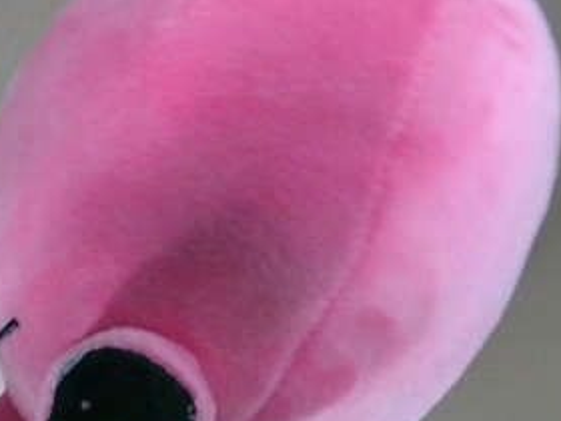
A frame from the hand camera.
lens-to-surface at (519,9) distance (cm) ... 19.1
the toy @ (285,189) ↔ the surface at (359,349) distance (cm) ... 3.8
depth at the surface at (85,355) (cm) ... 13.1
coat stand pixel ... Not in the image
